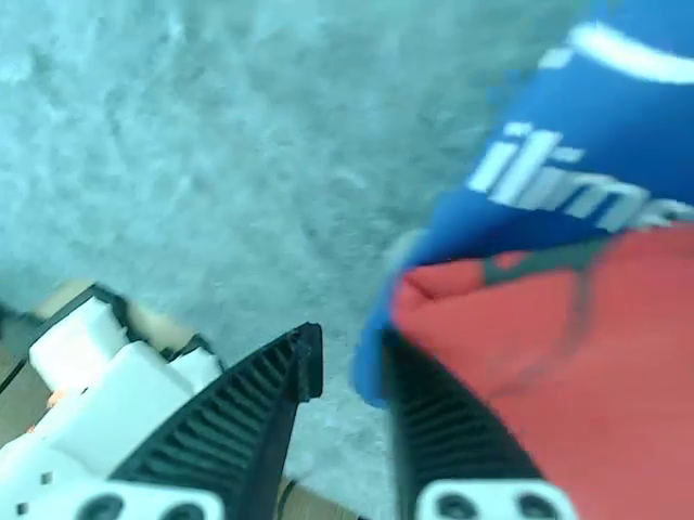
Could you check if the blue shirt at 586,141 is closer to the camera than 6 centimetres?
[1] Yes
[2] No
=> [2] No
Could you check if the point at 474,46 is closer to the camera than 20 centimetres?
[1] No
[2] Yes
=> [2] Yes
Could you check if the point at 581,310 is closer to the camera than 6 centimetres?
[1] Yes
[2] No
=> [2] No
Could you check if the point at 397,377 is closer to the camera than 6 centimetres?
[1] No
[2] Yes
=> [1] No
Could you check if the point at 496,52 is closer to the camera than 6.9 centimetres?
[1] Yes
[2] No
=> [2] No
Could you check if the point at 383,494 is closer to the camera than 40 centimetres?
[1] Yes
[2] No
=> [1] Yes
